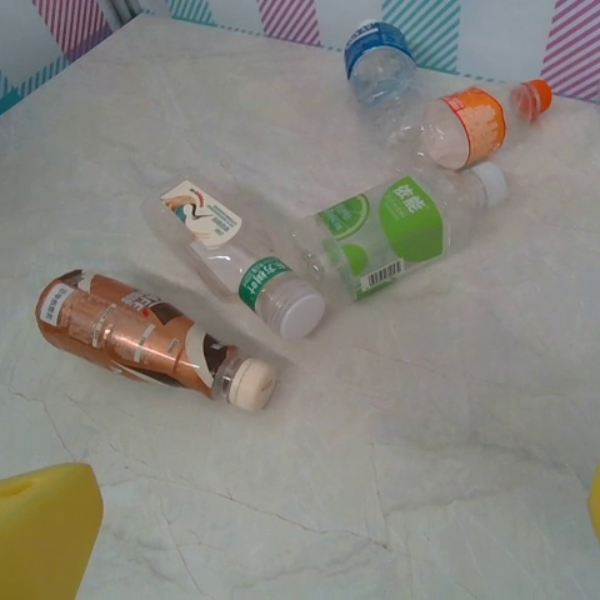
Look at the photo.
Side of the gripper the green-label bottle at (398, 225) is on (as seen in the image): right
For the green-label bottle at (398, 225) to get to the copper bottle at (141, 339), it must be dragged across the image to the left.
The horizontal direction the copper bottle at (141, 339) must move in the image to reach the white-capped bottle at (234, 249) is right.
